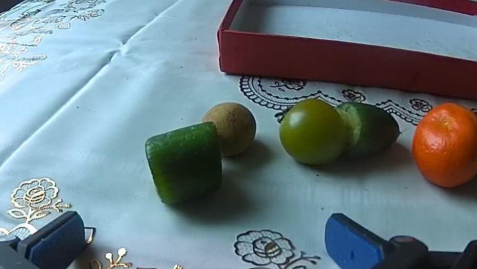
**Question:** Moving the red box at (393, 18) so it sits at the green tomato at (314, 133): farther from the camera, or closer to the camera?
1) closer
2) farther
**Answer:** 1

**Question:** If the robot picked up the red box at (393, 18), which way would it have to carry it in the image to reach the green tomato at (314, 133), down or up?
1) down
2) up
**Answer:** 1

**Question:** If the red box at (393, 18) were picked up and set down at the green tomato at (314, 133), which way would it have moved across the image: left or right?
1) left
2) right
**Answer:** 1

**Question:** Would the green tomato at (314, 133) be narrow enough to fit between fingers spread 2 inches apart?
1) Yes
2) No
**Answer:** 1

